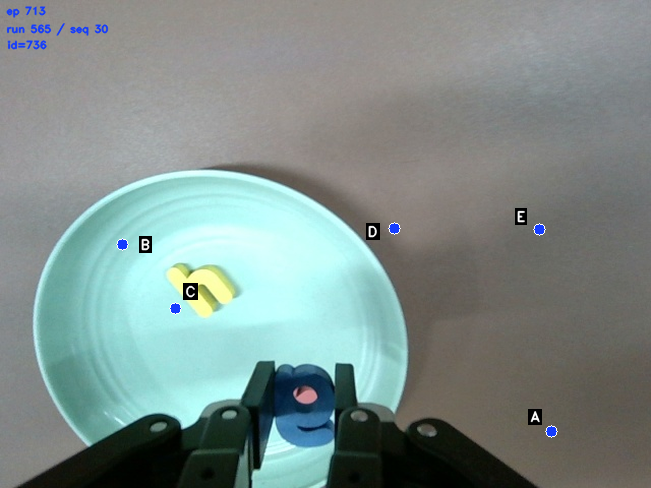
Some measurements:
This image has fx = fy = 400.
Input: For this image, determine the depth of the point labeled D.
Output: 216 mm.
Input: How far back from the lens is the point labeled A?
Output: 248 mm.
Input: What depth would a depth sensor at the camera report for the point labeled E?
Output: 214 mm.
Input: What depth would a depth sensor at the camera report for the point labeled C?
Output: 227 mm.
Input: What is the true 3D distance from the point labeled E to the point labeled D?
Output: 79 mm.
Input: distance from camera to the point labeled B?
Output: 214 mm.
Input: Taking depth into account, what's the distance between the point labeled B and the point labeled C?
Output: 46 mm.
